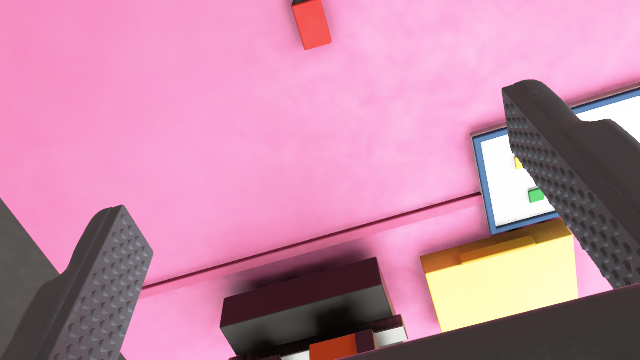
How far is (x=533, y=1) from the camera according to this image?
0.520 metres

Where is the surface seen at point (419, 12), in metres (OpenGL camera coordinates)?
(0.097, 0.164, -0.521)

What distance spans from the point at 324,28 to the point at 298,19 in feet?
0.086

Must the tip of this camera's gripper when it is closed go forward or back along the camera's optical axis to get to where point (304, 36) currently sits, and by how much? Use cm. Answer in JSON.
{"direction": "forward", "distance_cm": 35.8}

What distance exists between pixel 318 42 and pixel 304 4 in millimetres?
38

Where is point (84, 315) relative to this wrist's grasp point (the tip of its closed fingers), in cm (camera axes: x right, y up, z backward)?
(-5.3, -3.3, 3.1)

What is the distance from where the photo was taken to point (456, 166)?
0.615 meters

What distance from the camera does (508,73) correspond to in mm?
558

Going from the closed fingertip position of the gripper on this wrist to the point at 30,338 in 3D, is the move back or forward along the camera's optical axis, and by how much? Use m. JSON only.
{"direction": "back", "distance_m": 0.040}

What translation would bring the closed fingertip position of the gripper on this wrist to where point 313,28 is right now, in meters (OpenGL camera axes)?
(-0.004, 0.143, -0.354)

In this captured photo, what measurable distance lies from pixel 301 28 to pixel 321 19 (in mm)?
21

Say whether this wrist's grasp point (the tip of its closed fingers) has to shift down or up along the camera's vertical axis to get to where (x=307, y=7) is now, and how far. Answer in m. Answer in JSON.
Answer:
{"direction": "up", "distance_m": 0.160}

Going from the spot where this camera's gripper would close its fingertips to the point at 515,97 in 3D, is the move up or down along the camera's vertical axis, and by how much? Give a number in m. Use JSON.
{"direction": "up", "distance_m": 0.020}

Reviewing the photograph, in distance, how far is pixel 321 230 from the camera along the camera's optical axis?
0.655 metres

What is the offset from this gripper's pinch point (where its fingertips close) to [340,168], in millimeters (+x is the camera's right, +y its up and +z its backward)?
(25, 12, -455)

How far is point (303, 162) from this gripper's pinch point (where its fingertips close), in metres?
0.450

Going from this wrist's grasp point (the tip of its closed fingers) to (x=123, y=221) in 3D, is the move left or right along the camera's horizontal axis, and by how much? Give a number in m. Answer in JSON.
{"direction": "left", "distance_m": 0.055}

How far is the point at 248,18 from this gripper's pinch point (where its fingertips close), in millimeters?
400

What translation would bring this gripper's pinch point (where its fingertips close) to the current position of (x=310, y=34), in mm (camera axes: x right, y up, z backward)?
(-7, 138, -357)

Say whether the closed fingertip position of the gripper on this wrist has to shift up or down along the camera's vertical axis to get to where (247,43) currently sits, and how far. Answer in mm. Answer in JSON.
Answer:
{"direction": "up", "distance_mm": 134}
